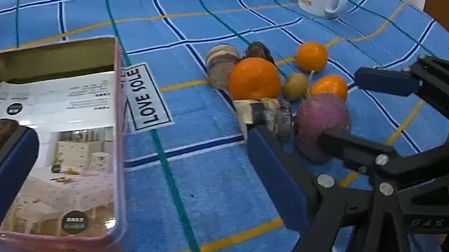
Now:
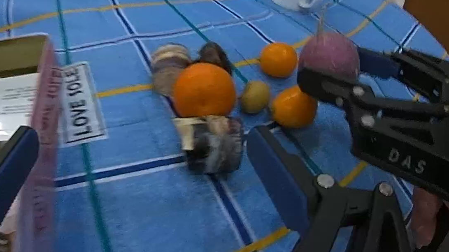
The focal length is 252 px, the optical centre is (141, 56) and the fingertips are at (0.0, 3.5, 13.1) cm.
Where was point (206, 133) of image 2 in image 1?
[262, 110]
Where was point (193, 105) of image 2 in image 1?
[247, 91]
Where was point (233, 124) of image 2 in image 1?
[283, 102]
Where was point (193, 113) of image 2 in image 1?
[248, 97]
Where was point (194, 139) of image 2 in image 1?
[253, 114]
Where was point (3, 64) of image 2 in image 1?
[65, 65]
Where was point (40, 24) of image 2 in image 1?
[95, 31]
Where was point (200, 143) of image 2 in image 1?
[258, 118]
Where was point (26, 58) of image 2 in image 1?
[91, 59]
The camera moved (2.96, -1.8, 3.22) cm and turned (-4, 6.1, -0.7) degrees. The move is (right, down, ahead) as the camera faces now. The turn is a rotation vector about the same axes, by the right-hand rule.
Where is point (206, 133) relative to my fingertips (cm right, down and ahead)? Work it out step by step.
In image 1: (262, 110)
Lens distortion: large, but it has little effect on this depth
Without the rotation = (262, 110) rotated by (4, -6.1, 0.7) degrees = (229, 91)
Shift in y = 91 − 133 = -42 px
Pixels from centre = 91 − 56 = 35 px
Depth = (focal length × move down − pixels from centre × move ahead) / shift = (252 × (-1.8) − 35 × 3.22) / (-42) = (-453.6 − 112.7) / (-42) = -566.3 / (-42) = 13.5 cm
Right of the camera ≈ 3.7 cm
Down from the camera ≈ 4.4 cm
From the fingertips = (right, down, depth) − fingertips = (3.7, 4.4, 13.5) − (0.0, 3.5, 13.1) = (3.7, 0.9, 0.4) cm
Between the fingers? maybe
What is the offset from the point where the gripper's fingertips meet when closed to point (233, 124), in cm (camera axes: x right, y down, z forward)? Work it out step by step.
In image 1: (283, 102)
Lens distortion: large, but it has little effect on this depth
Without the rotation = (283, 102) rotated by (4, -6.1, 0.7) degrees = (248, 84)
Shift in y = 84 − 124 = -40 px
Pixels from centre = 84 − 56 = 28 px
Depth = (focal length × move down − pixels from centre × move ahead) / shift = (252 × (-1.8) − 28 × 3.22) / (-40) = (-453.6 − 90.16) / (-40) = -543.76 / (-40) = 13.6 cm
Right of the camera ≈ 5.3 cm
Down from the camera ≈ 4.0 cm
From the fingertips = (right, down, depth) − fingertips = (5.3, 4.0, 13.6) − (0.0, 3.5, 13.1) = (5.3, 0.5, 0.5) cm
Between the fingers? no
